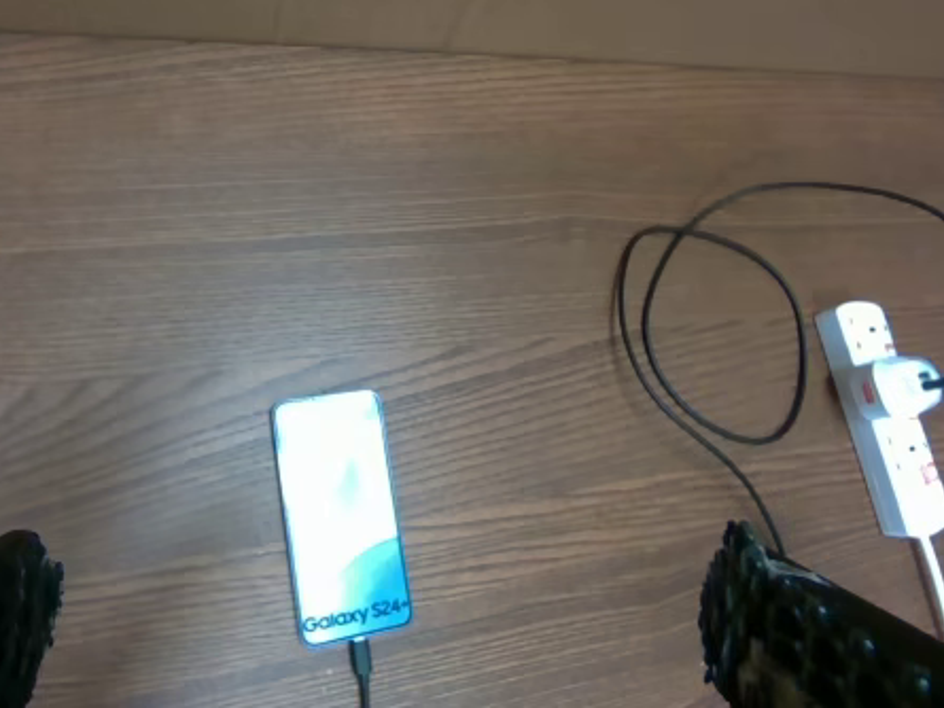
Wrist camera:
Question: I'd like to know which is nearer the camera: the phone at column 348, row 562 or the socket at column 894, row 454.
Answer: The phone.

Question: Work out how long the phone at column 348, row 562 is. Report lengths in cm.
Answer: Maybe 15.9 centimetres.

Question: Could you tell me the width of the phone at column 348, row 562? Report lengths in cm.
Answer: Something like 7.4 centimetres.

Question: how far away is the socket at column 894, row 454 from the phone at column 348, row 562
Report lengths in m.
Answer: Around 0.495 metres, point to point.

